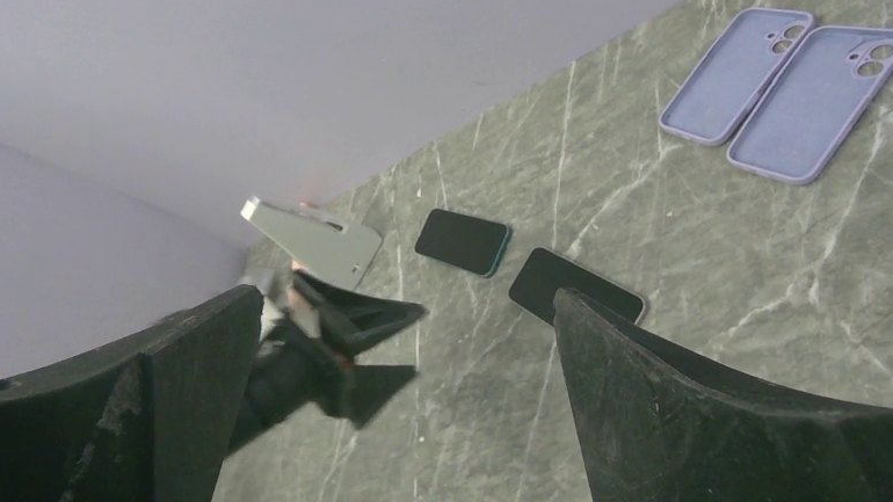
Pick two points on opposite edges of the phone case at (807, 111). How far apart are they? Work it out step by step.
Real size ≈ 15.5 cm
Endpoints: (763, 174), (867, 28)
Size in the image = √((867 − 763)² + (174 − 28)²) = 179 px
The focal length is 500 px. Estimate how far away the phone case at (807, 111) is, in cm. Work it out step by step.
Depth = focal length × real size / size in the image = 500 × 15.5 / 179 = 43.3 cm
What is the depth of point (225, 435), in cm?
12.4
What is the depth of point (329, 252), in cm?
74.7
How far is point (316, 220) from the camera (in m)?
0.732
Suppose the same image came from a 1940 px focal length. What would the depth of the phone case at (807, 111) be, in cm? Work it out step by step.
Depth = focal length × real size / size in the image = 1940 × 15.5 / 179 = 168.0 cm
